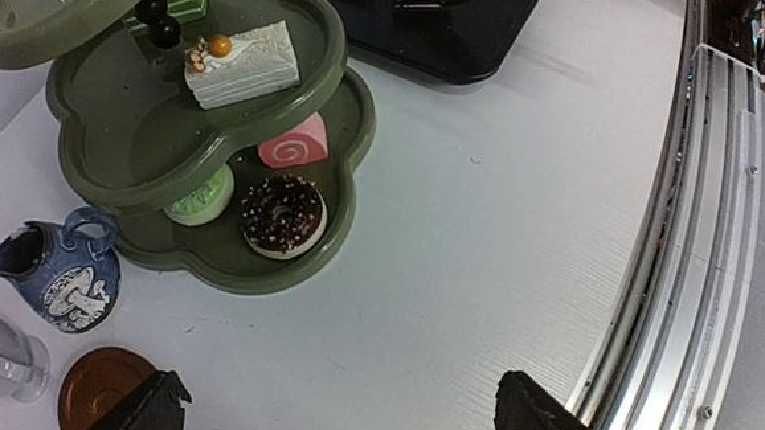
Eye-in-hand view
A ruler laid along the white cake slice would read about six centimetres.
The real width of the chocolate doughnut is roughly six centimetres.
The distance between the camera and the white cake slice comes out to twenty-six centimetres.
